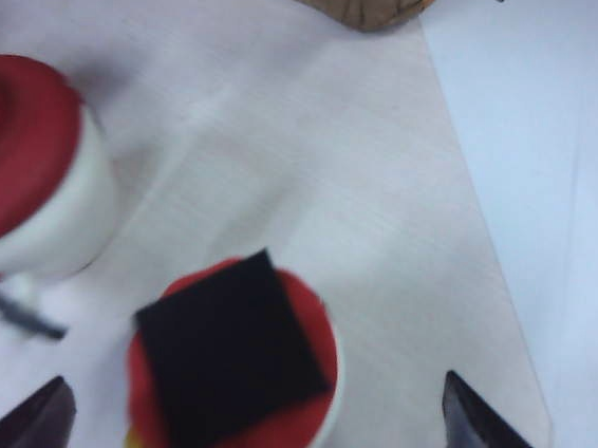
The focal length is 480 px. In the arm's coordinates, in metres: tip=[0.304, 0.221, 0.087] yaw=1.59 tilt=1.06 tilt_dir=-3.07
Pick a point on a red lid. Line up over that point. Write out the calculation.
Red lid: pixel (24, 168)
Where the gripper would land: (269, 387)
Gap right in the picture: about -0.065 m
Gap up in the picture: about 0.051 m
Picture right, in the arm's axes = (cos(yaw), sin(yaw)) = (cos(1.59), sin(1.59)) = (-0.019, 1.000)
Picture up, in the arm's axes = (-sin(yaw), cos(yaw)) = (-1.000, -0.019)
Move = gap right * picture right + gap up * picture up = -0.065 * (-0.019, 1.000) + 0.051 * (-1.000, -0.019) = (-0.050, -0.066) m
Target = tip + move = (0.304, 0.221) + (-0.050, -0.066) = (0.254, 0.155) m
Distance to move = sqrt((-0.050)^2 + (-0.066)^2) = 0.083 m
Lined up before moving (within 0.02 m)? 0.083 >= 0.02, so no
